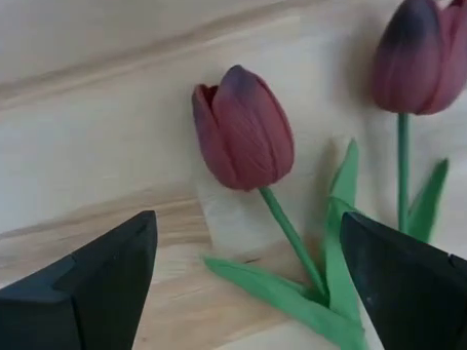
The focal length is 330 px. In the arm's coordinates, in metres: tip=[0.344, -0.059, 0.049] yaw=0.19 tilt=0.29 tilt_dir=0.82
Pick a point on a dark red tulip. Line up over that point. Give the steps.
Dark red tulip: pixel (421, 66)
Going straight down, the gripper lands at: (221, 195)
Error right in the picture ≈ 0.064 m
Error up in the picture ≈ 0.053 m
Picture right, in the arm's axes = (cos(yaw), sin(yaw)) = (cos(0.19), sin(0.19)) = (0.982, 0.189)
Picture up, in the arm's axes = (-sin(yaw), cos(yaw)) = (-0.189, 0.982)
Move = error right × picture right + error up × picture up = 0.064 × (0.982, 0.189) + 0.053 × (-0.189, 0.982) = (0.053, 0.064) m
Target = tip + move = (0.344, -0.059) + (0.053, 0.064) = (0.397, 0.005) m
Length of the move = √(0.053² + 0.064²) = 0.083 m
Lined up before moving (within 0.02 m)? 0.083 ≥ 0.02, so no
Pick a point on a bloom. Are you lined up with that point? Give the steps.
Bloom: pixel (241, 122)
Going straight down, the gripper lands at: (221, 195)
Error right in the picture ≈ -0.001 m
Error up in the picture ≈ 0.034 m
Picture right, in the arm's axes = (cos(yaw), sin(yaw)) = (cos(0.19), sin(0.19)) = (0.982, 0.189)
Picture up, in the arm's axes = (-sin(yaw), cos(yaw)) = (-0.189, 0.982)
Move = error right × picture right + error up × picture up = -0.001 × (0.982, 0.189) + 0.034 × (-0.189, 0.982) = (-0.007, 0.033) m
Target = tip + move = (0.344, -0.059) + (-0.007, 0.033) = (0.337, -0.026) m
Length of the move = √((-0.007)² + 0.033²) = 0.034 m
Lined up (within 0.02 m)? 0.034 ≥ 0.02, so no
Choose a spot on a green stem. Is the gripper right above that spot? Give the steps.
Green stem: pixel (321, 284)
Going straight down, the gripper lands at: (221, 195)
Error right in the picture ≈ 0.046 m
Error up in the picture ≈ -0.046 m
Picture right, in the arm's axes = (cos(yaw), sin(yaw)) = (cos(0.19), sin(0.19)) = (0.982, 0.189)
Picture up, in the arm's axes = (-sin(yaw), cos(yaw)) = (-0.189, 0.982)
Move = error right × picture right + error up × picture up = 0.046 × (0.982, 0.189) + (-0.046) × (-0.189, 0.982) = (0.054, -0.036) m
Target = tip + move = (0.344, -0.059) + (0.054, -0.036) = (0.398, -0.095) m
Length of the move = √(0.054² + (-0.036)²) = 0.065 m
Lined up (within 0.02 m)? 0.065 ≥ 0.02, so no
